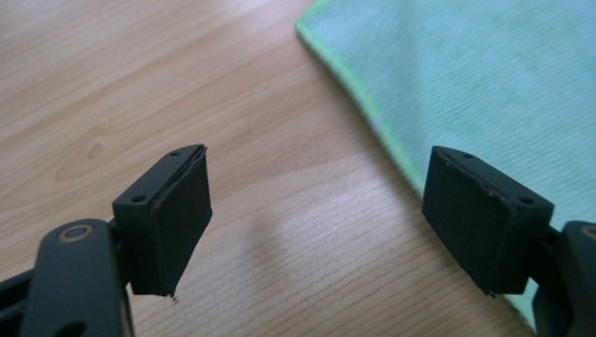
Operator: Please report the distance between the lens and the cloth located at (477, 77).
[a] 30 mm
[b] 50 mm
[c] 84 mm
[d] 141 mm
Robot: [d]
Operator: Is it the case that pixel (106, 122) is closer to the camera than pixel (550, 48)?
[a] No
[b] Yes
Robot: [a]
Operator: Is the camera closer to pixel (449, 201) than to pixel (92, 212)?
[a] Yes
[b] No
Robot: [a]
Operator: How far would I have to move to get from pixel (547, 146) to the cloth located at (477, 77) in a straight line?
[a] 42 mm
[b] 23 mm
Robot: [a]
